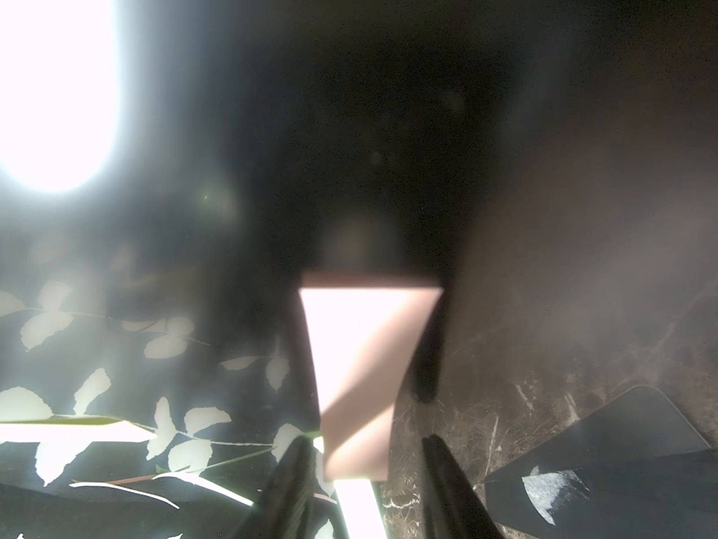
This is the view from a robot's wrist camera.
Question: Along the viewing direction, how far away is the spot at (x=614, y=510)? Give it in m. A rough figure will do.
Answer: approximately 0.29 m

Question: Tell me if the spot at (x=619, y=462) is farther away than the spot at (x=373, y=516).
Answer: yep

Question: How far does the spot at (x=8, y=516) sit from the spot at (x=614, y=510)? Give it in m. A rough figure will do.
Answer: approximately 0.82 m

